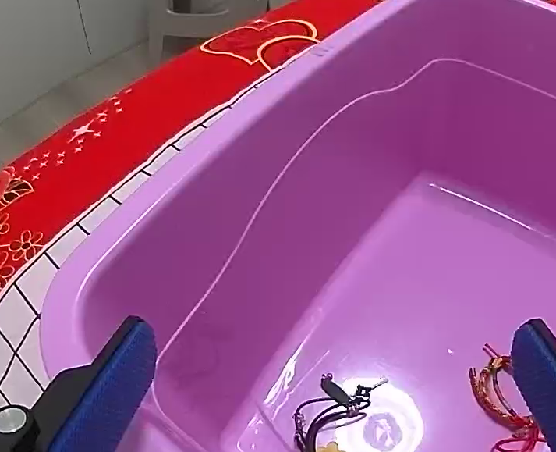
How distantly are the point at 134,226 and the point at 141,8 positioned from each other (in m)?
1.563

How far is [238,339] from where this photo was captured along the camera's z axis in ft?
0.835

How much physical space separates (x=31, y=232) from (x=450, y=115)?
379mm

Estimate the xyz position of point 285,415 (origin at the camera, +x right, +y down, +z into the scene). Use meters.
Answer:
(0.003, 0.122, 0.291)

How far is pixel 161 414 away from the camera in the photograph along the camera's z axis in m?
0.185

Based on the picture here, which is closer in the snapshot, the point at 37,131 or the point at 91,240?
the point at 91,240

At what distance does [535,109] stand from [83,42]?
1.449 metres

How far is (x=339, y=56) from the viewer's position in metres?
0.229

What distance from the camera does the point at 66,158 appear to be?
1.484 feet

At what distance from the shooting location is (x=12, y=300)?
13.97 inches

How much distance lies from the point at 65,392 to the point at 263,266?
0.171m

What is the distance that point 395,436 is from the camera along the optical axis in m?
0.278

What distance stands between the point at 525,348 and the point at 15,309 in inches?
14.81

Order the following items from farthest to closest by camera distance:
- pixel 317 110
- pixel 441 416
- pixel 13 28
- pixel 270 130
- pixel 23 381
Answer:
pixel 13 28, pixel 23 381, pixel 441 416, pixel 317 110, pixel 270 130

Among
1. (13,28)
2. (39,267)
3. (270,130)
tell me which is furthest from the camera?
(13,28)

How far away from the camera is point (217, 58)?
558 millimetres

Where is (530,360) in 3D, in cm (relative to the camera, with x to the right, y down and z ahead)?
(5.6, 3.2, 9.4)

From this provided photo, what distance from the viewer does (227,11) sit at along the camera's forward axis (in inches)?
49.53

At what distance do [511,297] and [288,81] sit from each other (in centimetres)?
24.9

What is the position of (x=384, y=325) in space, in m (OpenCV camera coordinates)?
(0.074, 0.071, 0.328)

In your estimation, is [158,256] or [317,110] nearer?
[158,256]

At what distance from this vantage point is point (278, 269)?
10.52 inches

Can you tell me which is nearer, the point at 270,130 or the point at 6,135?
the point at 270,130
